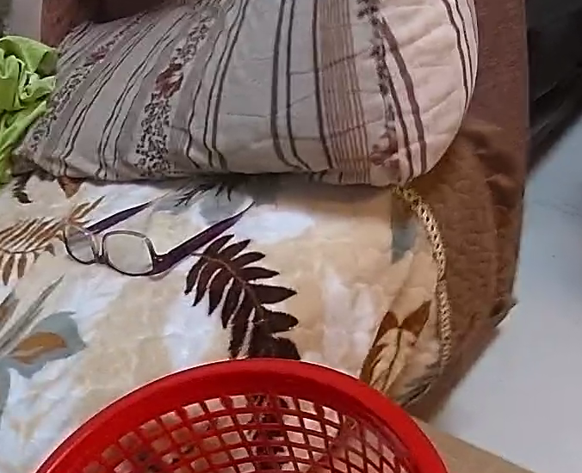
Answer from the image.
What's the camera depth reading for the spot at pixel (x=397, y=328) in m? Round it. 0.40
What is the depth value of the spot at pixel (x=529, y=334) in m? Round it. 0.80
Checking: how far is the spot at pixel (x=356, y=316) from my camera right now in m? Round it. 0.36
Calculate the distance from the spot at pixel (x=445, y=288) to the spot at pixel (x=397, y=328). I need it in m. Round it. 0.07
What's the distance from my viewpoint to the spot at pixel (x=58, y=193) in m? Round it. 0.59
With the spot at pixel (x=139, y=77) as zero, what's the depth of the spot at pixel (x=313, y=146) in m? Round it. -0.21
